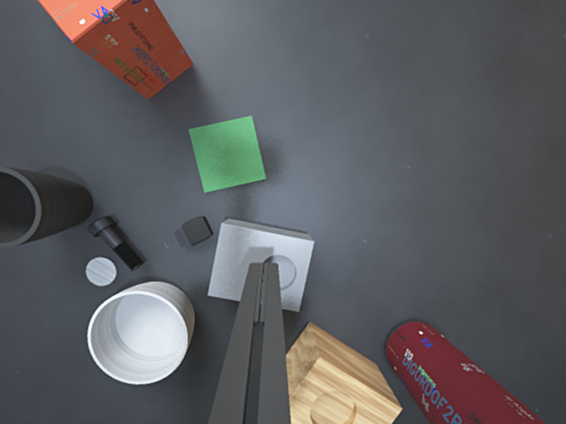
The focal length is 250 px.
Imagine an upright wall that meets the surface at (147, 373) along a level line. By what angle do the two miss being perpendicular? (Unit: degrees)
approx. 86°
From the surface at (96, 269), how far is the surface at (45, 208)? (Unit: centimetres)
approx. 7.6 centimeters
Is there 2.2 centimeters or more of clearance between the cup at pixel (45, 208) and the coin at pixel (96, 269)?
yes
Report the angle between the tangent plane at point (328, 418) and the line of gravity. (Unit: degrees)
approx. 90°
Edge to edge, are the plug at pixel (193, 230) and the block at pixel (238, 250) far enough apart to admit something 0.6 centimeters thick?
yes
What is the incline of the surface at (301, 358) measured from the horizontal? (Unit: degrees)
approx. 90°
